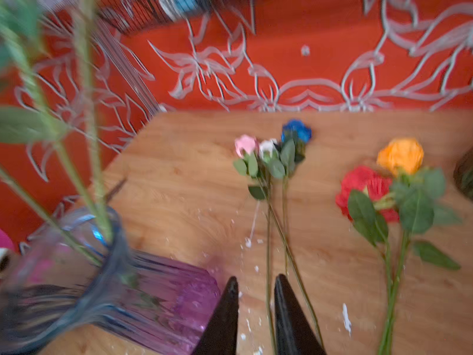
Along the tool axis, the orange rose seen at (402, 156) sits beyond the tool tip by 242 mm.
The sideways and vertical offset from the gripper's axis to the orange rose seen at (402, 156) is 247 mm to the right and 40 mm down.
